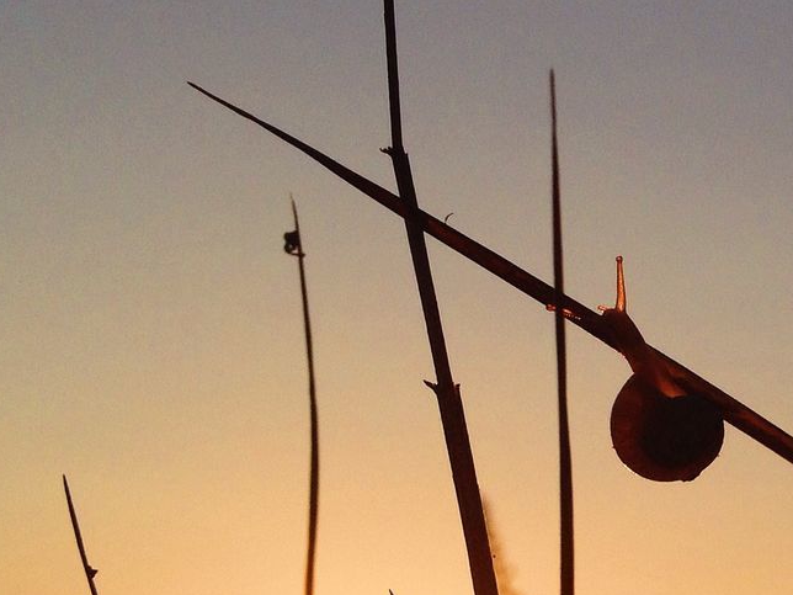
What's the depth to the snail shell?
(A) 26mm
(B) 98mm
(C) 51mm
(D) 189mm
(D)
